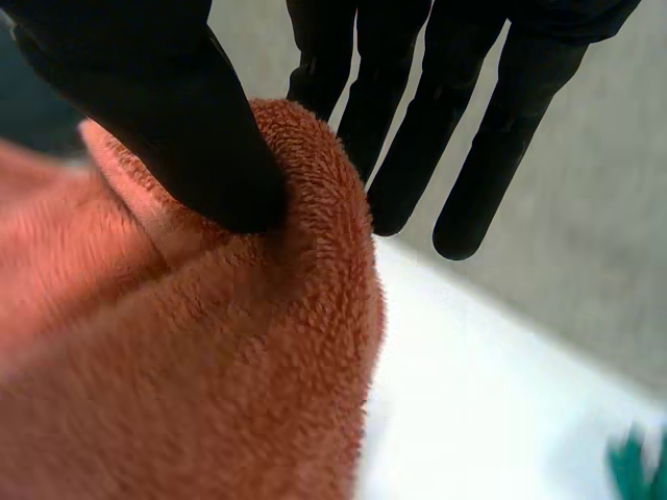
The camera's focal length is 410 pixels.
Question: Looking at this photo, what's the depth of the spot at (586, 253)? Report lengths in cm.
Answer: 61.5 centimetres

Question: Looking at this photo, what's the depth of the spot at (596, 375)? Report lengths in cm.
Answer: 57.6 centimetres

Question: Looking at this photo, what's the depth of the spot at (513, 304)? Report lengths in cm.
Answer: 67.4 centimetres

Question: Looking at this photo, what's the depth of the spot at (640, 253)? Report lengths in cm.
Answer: 58.5 centimetres

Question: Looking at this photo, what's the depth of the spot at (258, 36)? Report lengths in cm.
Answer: 78.0 centimetres

